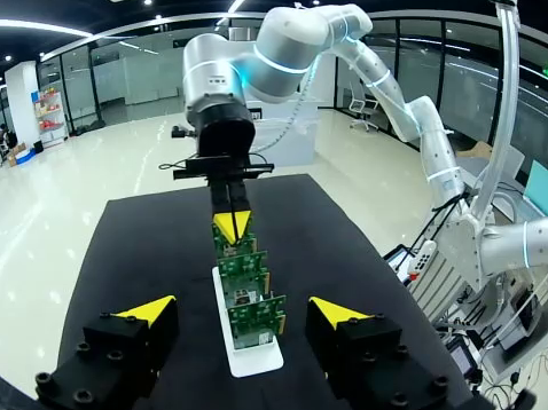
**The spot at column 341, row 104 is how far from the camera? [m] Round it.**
5.5 metres

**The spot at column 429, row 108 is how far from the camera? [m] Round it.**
0.6 metres

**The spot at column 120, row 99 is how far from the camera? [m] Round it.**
4.4 metres

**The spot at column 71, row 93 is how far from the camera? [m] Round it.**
3.7 metres

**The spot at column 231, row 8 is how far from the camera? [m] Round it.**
3.9 metres

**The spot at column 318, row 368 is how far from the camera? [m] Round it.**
0.3 metres

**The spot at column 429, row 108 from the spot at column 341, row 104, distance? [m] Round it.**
5.5 metres

